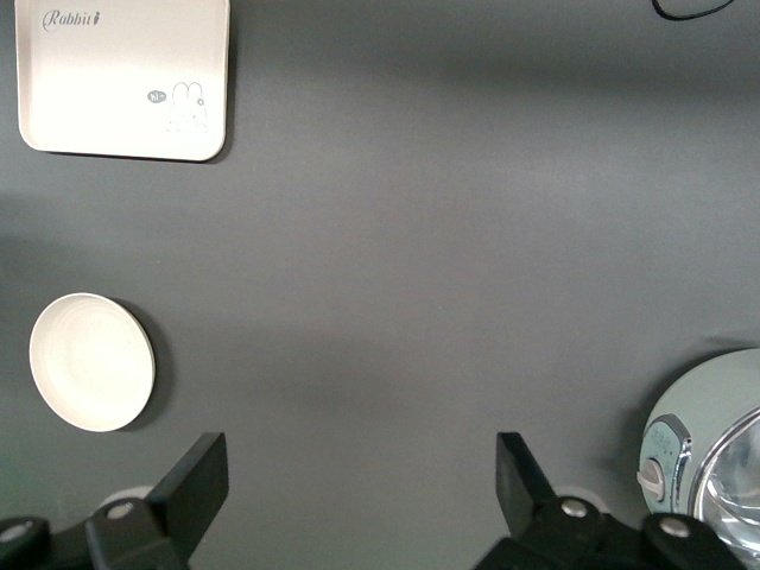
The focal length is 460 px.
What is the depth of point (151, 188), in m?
0.618
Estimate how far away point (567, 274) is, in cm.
53.2
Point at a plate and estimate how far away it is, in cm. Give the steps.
Pixel: (90, 355)
Opposite edges: (92, 293), (92, 430)
Size in the image = 430 − 293 = 137 px
Real size ≈ 20.1 cm
Depth = focal length × real size ÷ size in the image = 460 × 20.1 ÷ 137 = 67.5 cm
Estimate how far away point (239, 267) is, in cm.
60.7
